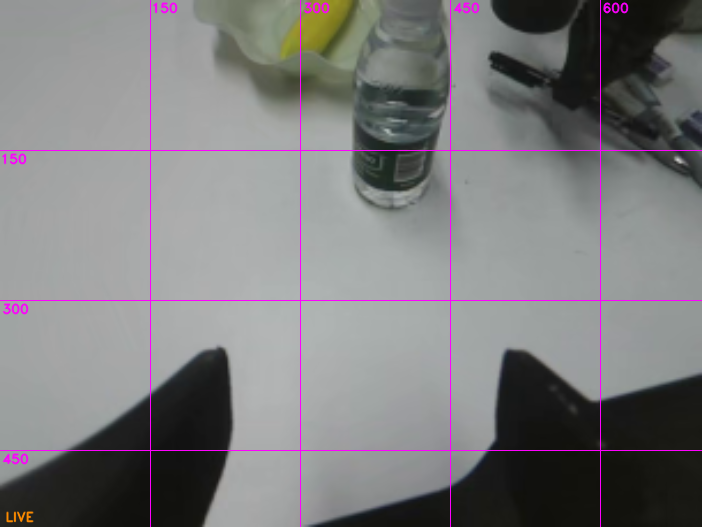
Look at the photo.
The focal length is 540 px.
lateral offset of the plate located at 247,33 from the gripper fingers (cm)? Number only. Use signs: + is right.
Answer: -9.7
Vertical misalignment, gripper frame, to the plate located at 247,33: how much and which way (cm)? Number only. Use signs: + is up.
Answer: +7.6
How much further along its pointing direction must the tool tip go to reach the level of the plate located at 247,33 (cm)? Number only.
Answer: 41.2
